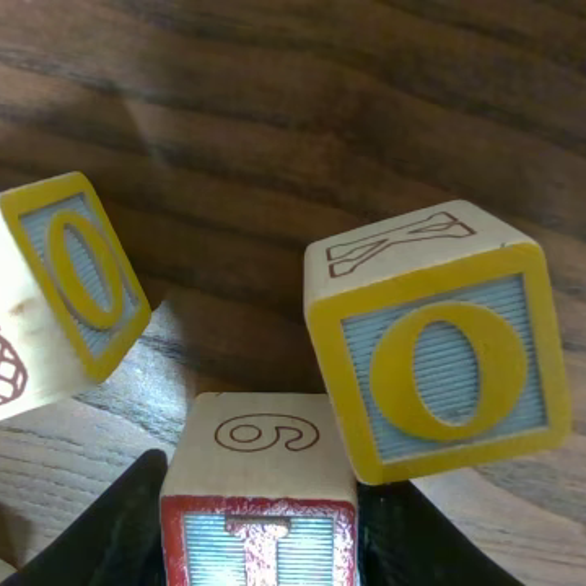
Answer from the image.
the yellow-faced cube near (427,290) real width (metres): 0.029
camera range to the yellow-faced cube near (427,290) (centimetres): 6.5
